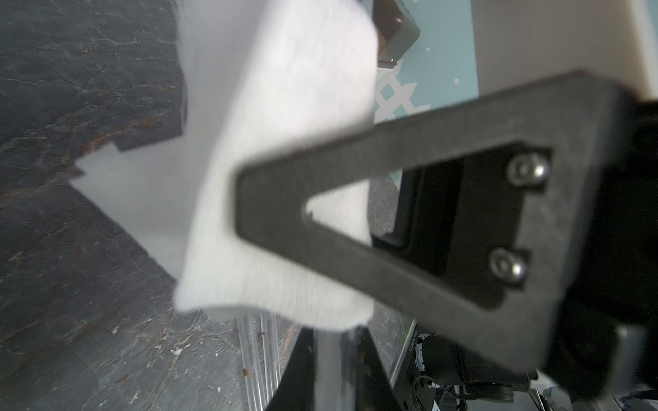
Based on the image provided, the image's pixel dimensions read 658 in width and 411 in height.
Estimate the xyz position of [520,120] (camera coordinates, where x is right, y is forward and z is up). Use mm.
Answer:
(38, 47, 15)

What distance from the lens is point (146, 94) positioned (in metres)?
0.266

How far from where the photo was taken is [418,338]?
1.270ft

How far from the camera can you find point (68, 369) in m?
0.154

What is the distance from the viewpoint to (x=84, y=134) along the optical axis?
0.694ft

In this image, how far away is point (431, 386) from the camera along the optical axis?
354mm

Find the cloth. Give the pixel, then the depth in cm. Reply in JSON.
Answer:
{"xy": [281, 149], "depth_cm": 5.2}

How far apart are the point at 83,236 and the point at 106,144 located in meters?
0.087

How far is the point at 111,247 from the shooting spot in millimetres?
192

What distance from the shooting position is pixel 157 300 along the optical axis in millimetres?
197

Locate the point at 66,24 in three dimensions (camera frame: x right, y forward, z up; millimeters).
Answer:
(-277, 240, 171)

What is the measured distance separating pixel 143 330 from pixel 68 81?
23.2 cm

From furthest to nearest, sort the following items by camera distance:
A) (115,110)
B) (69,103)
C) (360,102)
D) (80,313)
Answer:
1. (115,110)
2. (69,103)
3. (80,313)
4. (360,102)

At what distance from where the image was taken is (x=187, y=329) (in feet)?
0.665

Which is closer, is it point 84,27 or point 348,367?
point 348,367

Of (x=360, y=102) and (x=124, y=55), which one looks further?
(x=124, y=55)

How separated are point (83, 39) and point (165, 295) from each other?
0.887ft

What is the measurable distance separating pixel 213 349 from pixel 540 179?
10.11 inches
